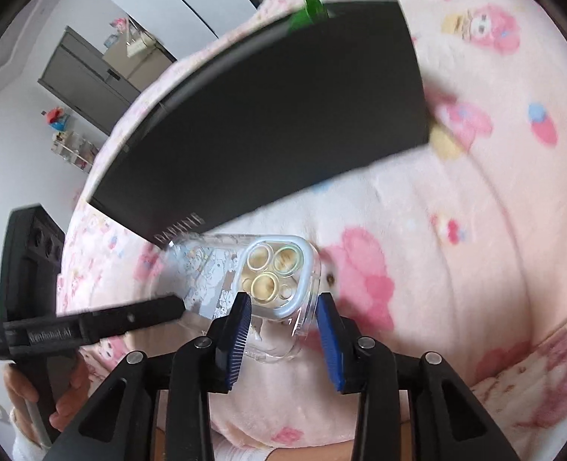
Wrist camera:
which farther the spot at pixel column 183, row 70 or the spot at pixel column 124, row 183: spot at pixel column 183, row 70
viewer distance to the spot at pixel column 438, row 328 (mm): 88
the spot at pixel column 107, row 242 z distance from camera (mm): 352
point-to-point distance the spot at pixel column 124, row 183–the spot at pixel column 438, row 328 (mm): 223
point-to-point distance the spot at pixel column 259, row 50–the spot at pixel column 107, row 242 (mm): 434
